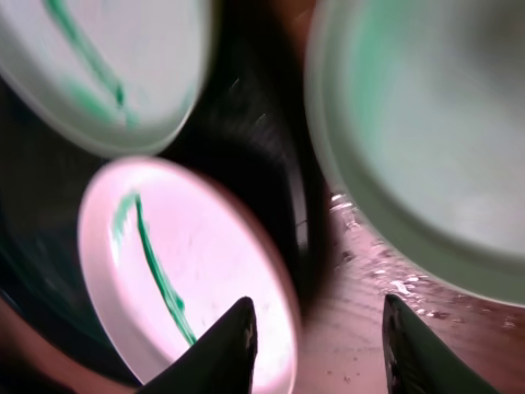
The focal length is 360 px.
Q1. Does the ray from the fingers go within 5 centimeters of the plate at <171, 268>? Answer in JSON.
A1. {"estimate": false}

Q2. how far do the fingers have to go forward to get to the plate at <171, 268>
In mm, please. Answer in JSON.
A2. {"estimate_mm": 133}

